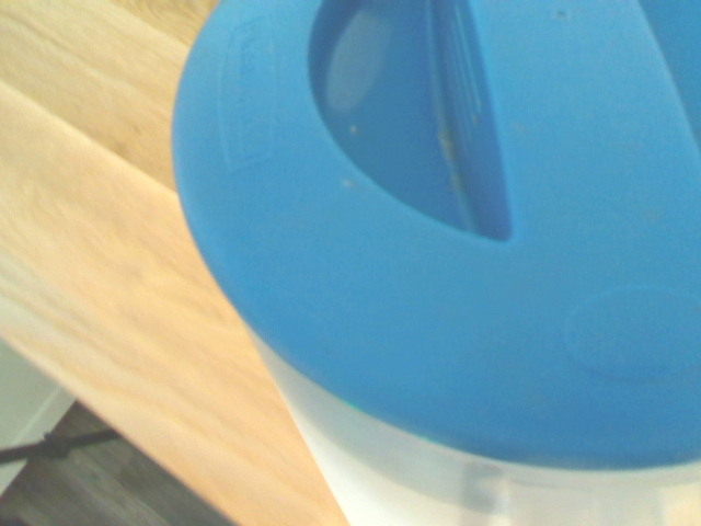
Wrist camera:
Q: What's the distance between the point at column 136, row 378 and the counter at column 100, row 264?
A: ~8.9 cm.
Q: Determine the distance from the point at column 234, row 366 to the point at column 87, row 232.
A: ~15.4 cm.
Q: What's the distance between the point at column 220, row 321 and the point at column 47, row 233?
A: ~15.2 cm.
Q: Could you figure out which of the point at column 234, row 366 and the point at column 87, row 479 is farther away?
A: The point at column 87, row 479.
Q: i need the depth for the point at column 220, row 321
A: ~45.8 cm.
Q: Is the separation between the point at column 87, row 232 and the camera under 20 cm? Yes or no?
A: No.
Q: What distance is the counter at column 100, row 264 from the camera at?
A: ~48.2 cm.
